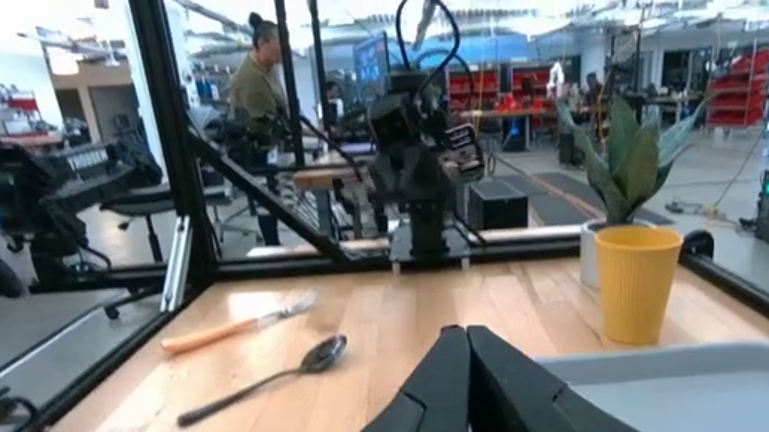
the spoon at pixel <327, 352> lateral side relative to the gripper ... Left.
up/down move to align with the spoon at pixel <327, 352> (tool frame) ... 20.8 cm down.
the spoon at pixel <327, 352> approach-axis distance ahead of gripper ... 35.3 cm.
